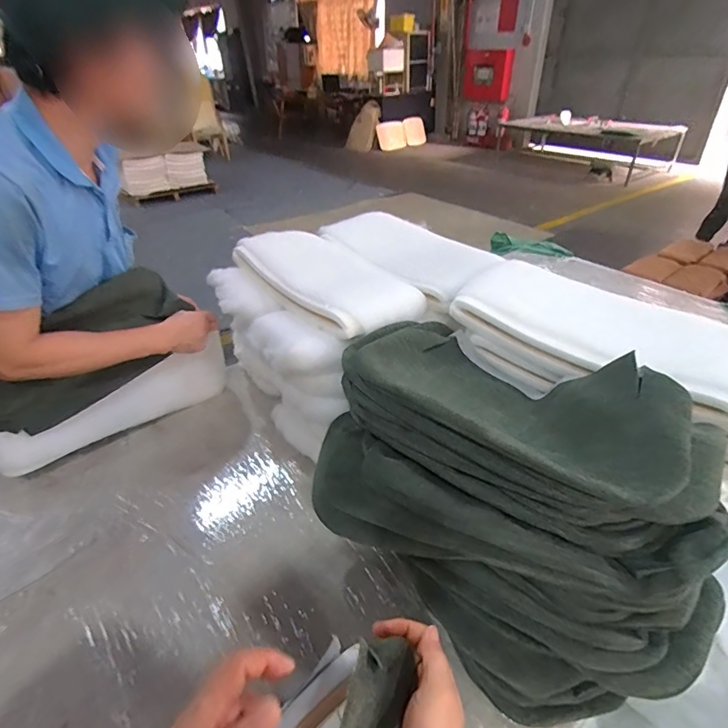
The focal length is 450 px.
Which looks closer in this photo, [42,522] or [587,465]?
[587,465]

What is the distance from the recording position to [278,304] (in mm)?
944

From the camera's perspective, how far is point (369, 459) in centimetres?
64.7

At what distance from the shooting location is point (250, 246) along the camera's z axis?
105.8 centimetres

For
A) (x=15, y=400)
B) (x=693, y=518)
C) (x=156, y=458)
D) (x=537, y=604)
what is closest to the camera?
(x=693, y=518)

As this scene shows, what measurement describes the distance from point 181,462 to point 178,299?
360 millimetres

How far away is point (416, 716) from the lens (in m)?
0.402

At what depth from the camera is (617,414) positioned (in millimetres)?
547

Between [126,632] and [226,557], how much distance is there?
0.550 ft

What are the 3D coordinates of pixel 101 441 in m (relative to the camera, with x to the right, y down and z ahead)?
(-0.550, 0.163, 0.955)

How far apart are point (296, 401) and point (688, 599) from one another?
631 mm

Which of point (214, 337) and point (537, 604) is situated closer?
point (537, 604)

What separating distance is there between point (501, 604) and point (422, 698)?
0.597ft

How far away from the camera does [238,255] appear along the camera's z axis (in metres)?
1.043

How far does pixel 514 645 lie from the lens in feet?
1.841

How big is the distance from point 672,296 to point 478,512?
4.402 ft

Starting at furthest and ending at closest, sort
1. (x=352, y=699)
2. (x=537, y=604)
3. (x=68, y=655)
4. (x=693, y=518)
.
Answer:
1. (x=68, y=655)
2. (x=537, y=604)
3. (x=693, y=518)
4. (x=352, y=699)

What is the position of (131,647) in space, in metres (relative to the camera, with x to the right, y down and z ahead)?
(-0.336, 0.409, 0.656)

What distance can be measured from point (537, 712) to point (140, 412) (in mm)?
874

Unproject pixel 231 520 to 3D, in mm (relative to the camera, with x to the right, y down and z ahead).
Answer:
(-239, 280, 816)

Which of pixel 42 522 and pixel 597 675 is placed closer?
pixel 597 675

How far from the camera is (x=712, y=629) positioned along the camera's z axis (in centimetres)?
51.0

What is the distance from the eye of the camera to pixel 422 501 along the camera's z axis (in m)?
0.558
